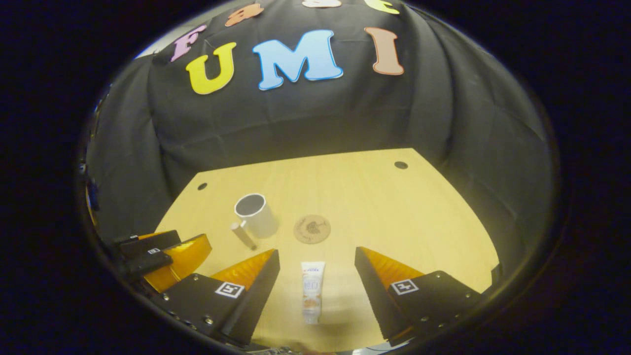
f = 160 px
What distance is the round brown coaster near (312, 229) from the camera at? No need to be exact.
36cm
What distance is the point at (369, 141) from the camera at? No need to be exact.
62cm
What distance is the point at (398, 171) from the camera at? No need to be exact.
47cm
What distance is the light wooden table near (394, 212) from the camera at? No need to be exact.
35cm
